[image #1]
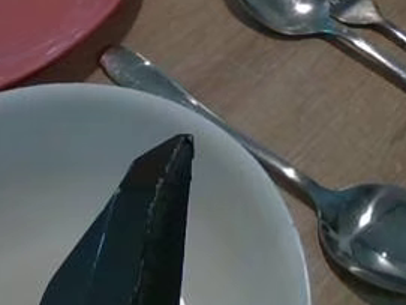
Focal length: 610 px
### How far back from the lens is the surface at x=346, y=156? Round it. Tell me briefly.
Roughly 10 inches from the viewpoint.

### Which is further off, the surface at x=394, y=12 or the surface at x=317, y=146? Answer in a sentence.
The surface at x=394, y=12 lies farther out.

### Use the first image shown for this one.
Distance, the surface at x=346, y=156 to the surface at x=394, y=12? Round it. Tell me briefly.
Close to 4 inches.

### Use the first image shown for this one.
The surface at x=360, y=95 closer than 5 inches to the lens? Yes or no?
No.

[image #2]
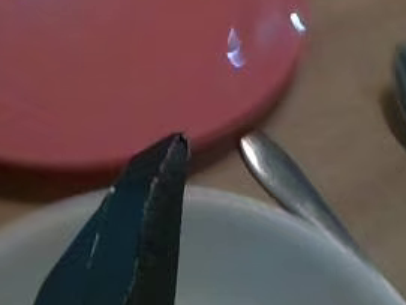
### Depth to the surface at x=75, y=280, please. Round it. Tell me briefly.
Close to 3 inches.

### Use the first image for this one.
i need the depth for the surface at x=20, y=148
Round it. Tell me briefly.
Depth: 8 inches.

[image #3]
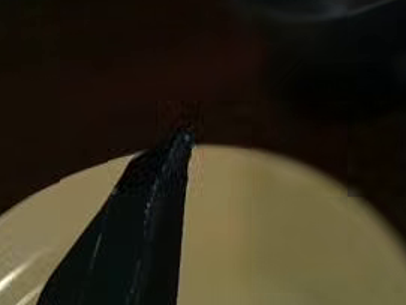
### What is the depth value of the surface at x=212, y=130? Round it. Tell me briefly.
About 12 inches.

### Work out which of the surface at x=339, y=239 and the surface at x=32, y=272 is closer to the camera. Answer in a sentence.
Pretty sure it's the surface at x=339, y=239.

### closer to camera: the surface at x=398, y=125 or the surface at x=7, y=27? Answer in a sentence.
The surface at x=398, y=125 is closer to the camera.

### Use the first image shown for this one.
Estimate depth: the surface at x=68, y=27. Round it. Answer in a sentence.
It's 11 inches away.

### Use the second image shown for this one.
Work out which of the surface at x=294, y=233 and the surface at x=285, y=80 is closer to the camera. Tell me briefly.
Going with the surface at x=294, y=233.

